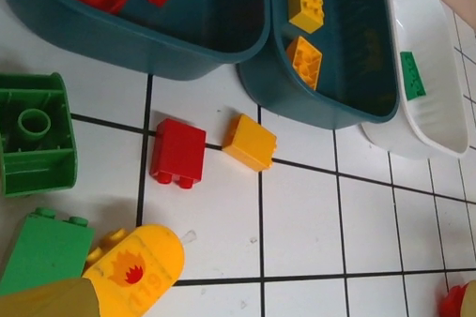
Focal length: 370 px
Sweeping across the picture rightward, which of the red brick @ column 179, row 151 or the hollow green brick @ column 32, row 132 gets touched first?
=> the hollow green brick
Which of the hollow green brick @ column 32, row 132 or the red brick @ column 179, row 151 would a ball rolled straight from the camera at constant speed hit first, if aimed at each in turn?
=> the hollow green brick
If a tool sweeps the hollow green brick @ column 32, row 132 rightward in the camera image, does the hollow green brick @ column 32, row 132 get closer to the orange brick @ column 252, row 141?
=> yes
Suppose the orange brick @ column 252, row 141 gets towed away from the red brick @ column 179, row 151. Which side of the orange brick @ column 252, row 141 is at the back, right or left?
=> left
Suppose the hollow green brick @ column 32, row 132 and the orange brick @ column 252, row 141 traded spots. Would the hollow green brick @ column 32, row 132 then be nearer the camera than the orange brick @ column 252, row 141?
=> no
